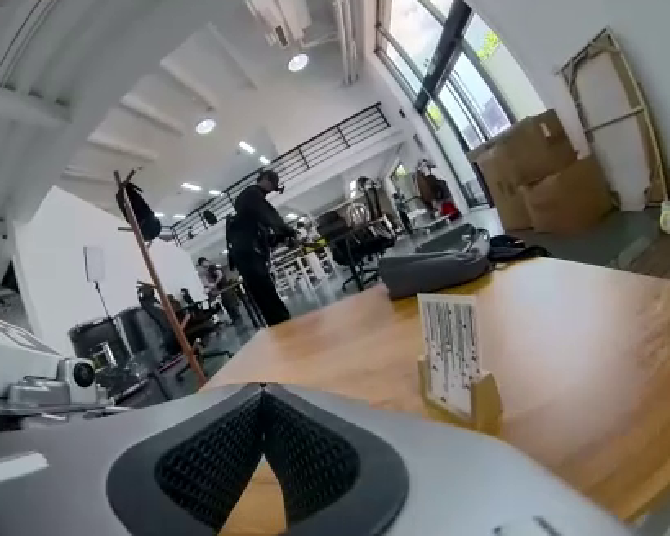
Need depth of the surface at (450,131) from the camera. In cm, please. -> Looking through the camera, the surface at (450,131) is about 422.8cm away.
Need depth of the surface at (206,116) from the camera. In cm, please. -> Looking through the camera, the surface at (206,116) is about 440.6cm away.
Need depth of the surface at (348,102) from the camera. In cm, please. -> Looking through the camera, the surface at (348,102) is about 544.8cm away.
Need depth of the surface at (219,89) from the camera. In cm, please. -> Looking through the camera, the surface at (219,89) is about 402.7cm away.
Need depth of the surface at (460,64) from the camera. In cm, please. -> Looking through the camera, the surface at (460,64) is about 296.5cm away.
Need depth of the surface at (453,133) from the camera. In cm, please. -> Looking through the camera, the surface at (453,133) is about 411.8cm away.
